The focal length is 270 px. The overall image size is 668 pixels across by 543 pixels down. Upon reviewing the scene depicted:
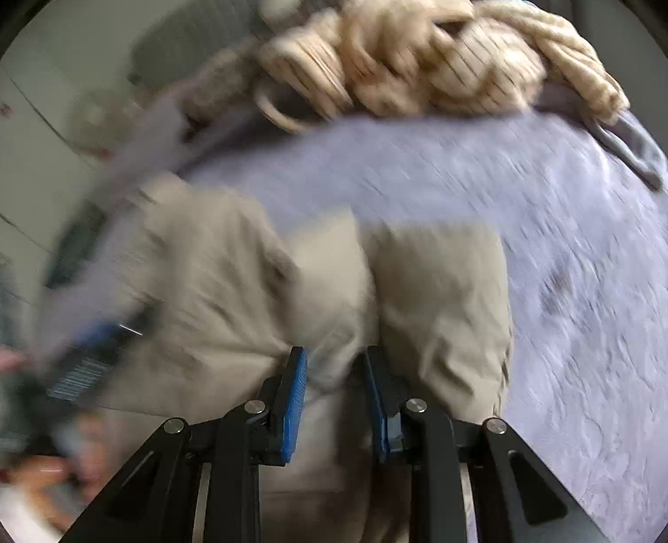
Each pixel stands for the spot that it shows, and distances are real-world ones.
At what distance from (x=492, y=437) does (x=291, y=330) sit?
9.6 cm

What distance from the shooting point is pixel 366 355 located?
4.40 inches

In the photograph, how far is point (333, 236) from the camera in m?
0.140

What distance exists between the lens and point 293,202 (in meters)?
0.226

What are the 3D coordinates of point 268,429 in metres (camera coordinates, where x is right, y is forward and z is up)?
(-0.021, 0.072, -0.048)

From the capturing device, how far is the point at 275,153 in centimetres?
27.7

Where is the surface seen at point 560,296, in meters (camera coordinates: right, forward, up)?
(0.133, 0.119, -0.012)

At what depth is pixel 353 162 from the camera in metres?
0.234

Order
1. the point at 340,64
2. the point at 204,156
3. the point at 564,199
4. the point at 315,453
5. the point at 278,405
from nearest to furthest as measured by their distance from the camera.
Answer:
the point at 278,405
the point at 315,453
the point at 564,199
the point at 340,64
the point at 204,156

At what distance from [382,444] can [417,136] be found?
255 millimetres

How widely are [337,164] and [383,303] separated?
6.41 inches

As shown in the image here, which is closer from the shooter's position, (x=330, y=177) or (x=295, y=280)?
(x=295, y=280)

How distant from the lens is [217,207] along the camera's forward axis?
0.480 feet

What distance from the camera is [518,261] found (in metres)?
0.140

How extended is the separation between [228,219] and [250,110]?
173mm

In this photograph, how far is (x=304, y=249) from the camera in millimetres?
133

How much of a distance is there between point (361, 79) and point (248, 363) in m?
0.246

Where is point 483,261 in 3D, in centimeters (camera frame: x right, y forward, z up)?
(6.8, 11.1, 0.5)

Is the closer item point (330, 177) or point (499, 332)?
point (499, 332)

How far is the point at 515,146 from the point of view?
193mm

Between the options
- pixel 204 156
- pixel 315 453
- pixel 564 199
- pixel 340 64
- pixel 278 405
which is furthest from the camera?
pixel 204 156

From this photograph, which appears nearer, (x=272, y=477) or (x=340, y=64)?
(x=272, y=477)

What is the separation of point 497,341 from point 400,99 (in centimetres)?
22.1
